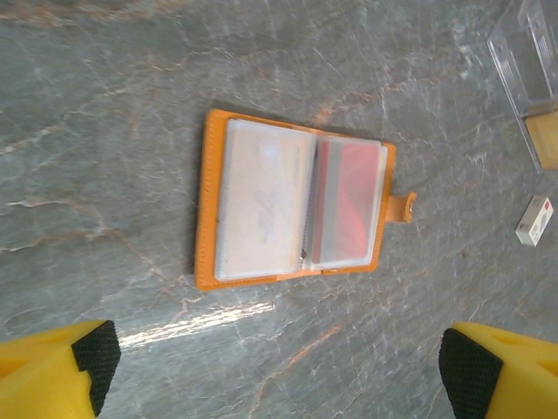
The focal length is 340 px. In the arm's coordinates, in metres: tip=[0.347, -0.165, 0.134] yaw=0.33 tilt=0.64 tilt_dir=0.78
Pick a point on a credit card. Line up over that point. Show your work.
Credit card: at (353, 192)
Spot straight below the gripper: (161, 239)
Gap right in the image ≈ 0.137 m
Gap up in the image ≈ 0.017 m
Image right, in the arm's axes = (cos(yaw), sin(yaw)) = (cos(0.33), sin(0.33)) = (0.946, 0.324)
Image up, in the arm's axes = (-sin(yaw), cos(yaw)) = (-0.324, 0.946)
Move = gap right · image right + gap up · image up = 0.137 · (0.946, 0.324) + 0.017 · (-0.324, 0.946) = (0.124, 0.060) m
New position = tip + move = (0.347, -0.165) + (0.124, 0.060) = (0.471, -0.105) m
Length of the move = √(0.124² + 0.060²) = 0.138 m
Lined up before the move (within 0.02 m)? 0.138 ≥ 0.02, so no
